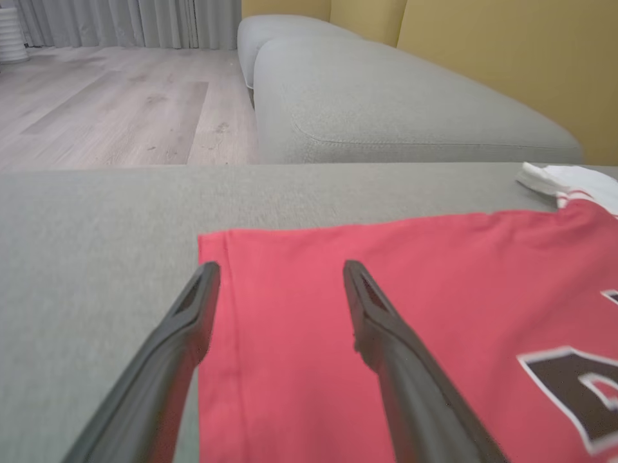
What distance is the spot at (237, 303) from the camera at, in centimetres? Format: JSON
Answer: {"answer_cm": 16.1}
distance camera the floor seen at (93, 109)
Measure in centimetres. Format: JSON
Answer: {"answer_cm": 145.6}
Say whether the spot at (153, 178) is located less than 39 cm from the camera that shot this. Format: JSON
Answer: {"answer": true}
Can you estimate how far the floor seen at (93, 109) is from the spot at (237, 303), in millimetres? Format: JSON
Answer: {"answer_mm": 1770}
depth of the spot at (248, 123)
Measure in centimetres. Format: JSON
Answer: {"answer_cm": 145.2}
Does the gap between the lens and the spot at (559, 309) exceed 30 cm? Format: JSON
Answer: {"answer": false}
